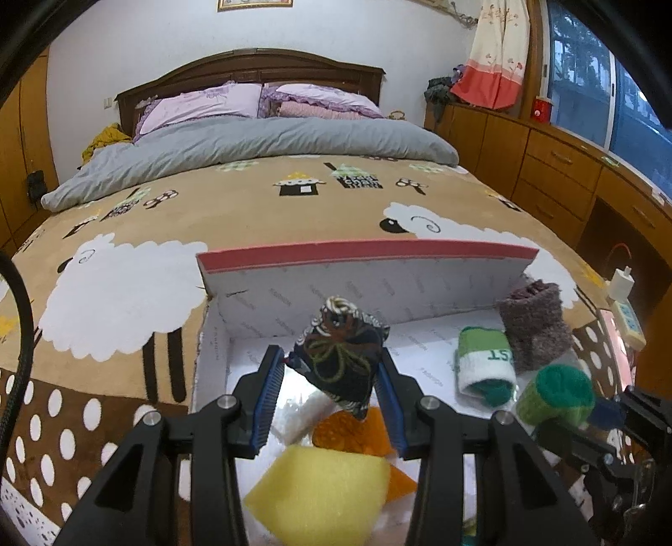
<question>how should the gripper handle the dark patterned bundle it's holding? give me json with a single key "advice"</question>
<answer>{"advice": "keep a gentle but steady squeeze around the middle, since it looks soft, and lift it clear of the box sides before moving it"}</answer>
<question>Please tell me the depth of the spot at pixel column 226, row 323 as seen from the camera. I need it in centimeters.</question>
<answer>Depth: 18.6 centimeters.</answer>
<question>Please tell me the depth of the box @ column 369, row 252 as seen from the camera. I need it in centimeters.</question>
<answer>16.0 centimeters from the camera.</answer>
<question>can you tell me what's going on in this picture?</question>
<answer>a black two-fingered gripper is holding a dark patterned bundle over an open white box of small soft items, on a bed with a sheep-print cover.</answer>
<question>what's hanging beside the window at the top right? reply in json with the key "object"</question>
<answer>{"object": "curtain"}</answer>
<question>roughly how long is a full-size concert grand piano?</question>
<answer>a concert grand is usually about 2.7 metres long, or around 9 feet.</answer>
